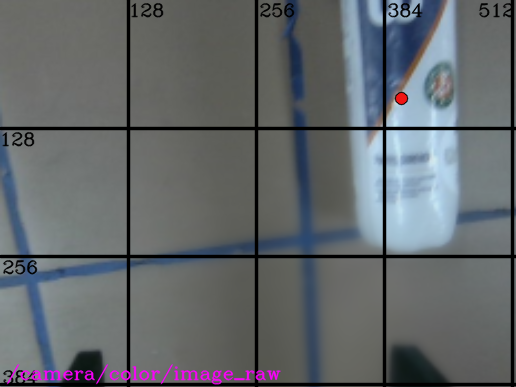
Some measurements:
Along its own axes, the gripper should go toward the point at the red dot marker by 0.118 m to the right and 0.105 m up.
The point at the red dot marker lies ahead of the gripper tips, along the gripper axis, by 0.168 m.
